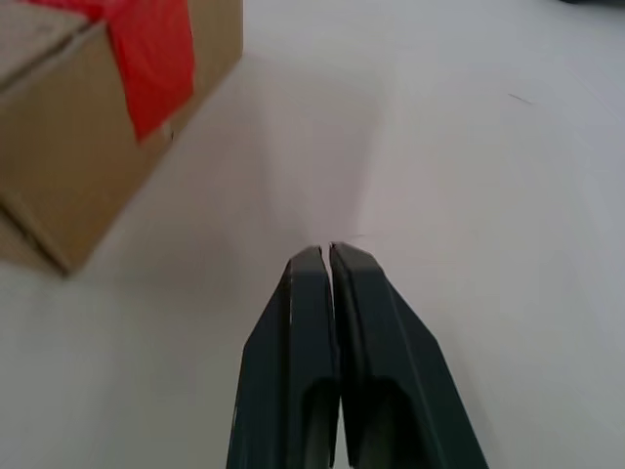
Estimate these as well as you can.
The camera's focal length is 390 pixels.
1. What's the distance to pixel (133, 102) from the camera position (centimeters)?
12.9 centimetres
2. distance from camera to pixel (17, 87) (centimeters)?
8.8 centimetres
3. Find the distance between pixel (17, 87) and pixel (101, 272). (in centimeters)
6.2 centimetres
